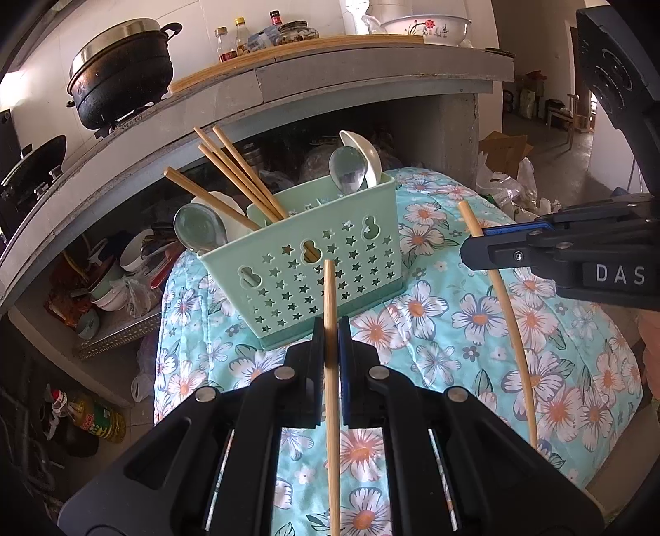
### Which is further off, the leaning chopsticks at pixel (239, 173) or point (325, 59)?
Looks like point (325, 59).

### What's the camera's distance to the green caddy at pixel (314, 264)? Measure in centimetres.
It's about 23.2 centimetres away.

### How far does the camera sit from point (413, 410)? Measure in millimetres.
Maybe 61 millimetres.

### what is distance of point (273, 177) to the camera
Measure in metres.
Maybe 0.632 metres.

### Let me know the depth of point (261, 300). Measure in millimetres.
Depth: 236 millimetres.

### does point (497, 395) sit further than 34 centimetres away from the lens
No

